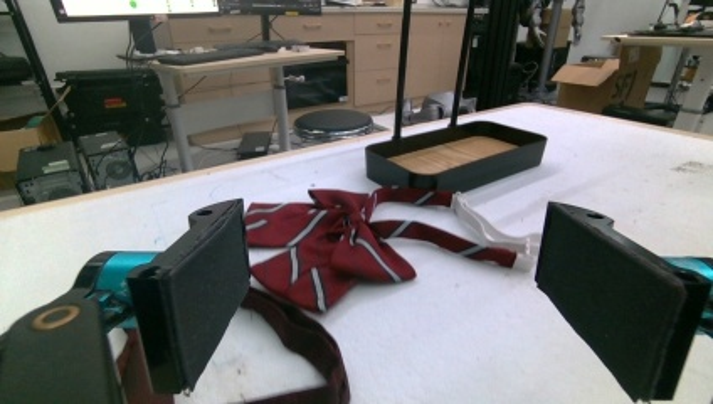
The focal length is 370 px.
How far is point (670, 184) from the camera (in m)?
0.37
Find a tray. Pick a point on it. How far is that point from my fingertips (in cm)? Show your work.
Where the fingertips would meet: pixel (387, 226), depth ≈ 11.4 cm
Tray: pixel (426, 157), depth ≈ 41.3 cm
Ahead = object depth − fingertip depth = 41.3 − 11.4 = 29.9 cm
Right of the fingertips ≈ 6.9 cm
Down from the fingertips ≈ -5.8 cm
Straight-line distance = √(ahead² + right² + down²) = √(29.9² + 6.9² + (-5.8)²) = 31.2 cm
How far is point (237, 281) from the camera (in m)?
0.09
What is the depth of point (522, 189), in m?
0.36
